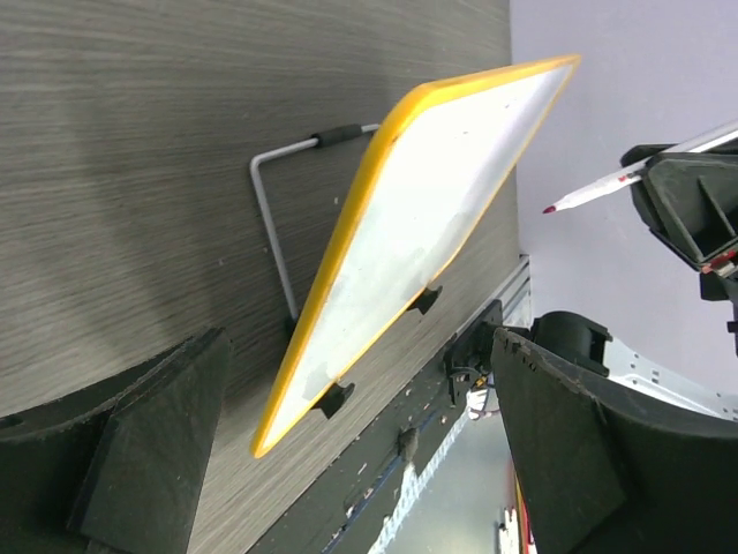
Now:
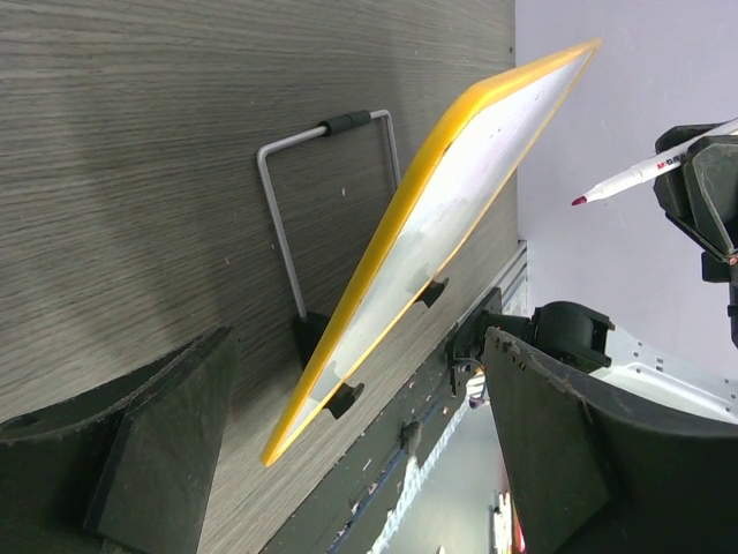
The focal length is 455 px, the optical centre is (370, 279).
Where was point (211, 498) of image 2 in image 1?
[203, 489]
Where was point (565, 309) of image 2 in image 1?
[563, 319]
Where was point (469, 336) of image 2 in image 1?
[468, 346]
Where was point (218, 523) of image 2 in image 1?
[210, 514]
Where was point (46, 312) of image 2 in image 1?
[49, 301]
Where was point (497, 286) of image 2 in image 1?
[498, 299]
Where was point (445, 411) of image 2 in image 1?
[444, 420]
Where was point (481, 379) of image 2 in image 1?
[482, 390]
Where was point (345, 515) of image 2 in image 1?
[339, 518]
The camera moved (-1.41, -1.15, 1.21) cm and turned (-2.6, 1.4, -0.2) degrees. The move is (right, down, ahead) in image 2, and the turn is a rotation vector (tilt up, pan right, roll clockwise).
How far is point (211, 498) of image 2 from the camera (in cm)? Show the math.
Same point in image 1: (203, 489)
Lens distortion: small
Corrected for the turn = (203, 489) rotated by (2.6, -1.4, 0.2) degrees = (193, 466)
Shift in y = 466 - 498 = -32 px
Pixels from centre = 466 - 279 = 187 px
Depth = (focal length * move down - pixels from centre * move ahead) / shift = (455 * (-1.15) - 187 * 1.21) / (-32) = (-523.25 - 226.27) / (-32) = -749.52 / (-32) = 23.4 cm
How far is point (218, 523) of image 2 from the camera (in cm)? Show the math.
Same point in image 1: (210, 514)
Lens distortion: small
Corrected for the turn = (210, 514) rotated by (2.6, -1.4, 0.2) degrees = (200, 490)
Shift in y = 490 - 523 = -33 px
Pixels from centre = 490 - 279 = 211 px
Depth = (focal length * move down - pixels from centre * move ahead) / shift = (455 * (-1.15) - 211 * 1.21) / (-33) = (-523.25 - 255.31) / (-33) = -778.56 / (-33) = 23.6 cm
